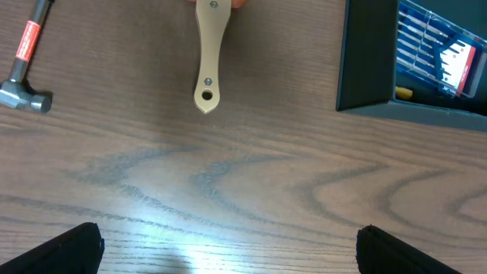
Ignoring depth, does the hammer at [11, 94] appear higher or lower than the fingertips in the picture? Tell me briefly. The hammer at [11, 94] is higher in the picture.
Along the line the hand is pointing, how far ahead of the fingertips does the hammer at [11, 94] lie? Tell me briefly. Something like 153mm.
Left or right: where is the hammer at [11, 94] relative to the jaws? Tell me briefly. Left, as far as I can tell.
